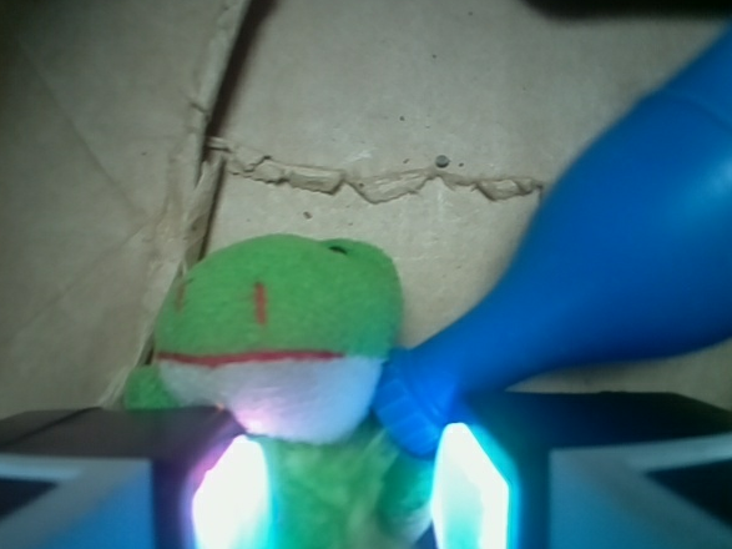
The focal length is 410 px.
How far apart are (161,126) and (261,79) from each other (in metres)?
0.02

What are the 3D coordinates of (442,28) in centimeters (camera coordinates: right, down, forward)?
(1.5, -4.9, 8.2)

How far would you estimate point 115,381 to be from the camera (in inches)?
2.88

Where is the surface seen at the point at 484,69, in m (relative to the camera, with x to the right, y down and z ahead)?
(0.023, -0.040, 0.081)

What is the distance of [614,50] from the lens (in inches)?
3.17

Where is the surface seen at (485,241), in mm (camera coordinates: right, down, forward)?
(22, -6, 78)

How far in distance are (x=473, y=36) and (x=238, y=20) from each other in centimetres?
4.6

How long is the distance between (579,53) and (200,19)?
7.6cm

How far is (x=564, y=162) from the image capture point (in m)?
0.08

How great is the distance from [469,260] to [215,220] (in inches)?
1.94

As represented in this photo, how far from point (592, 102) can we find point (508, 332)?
0.05 m

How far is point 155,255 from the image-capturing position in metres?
0.08

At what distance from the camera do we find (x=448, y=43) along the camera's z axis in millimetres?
82

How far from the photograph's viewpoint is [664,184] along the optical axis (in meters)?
0.05

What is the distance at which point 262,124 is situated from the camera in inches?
3.20

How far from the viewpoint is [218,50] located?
78 mm

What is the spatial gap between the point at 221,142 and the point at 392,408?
0.06 metres

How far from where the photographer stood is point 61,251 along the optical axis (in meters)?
0.08
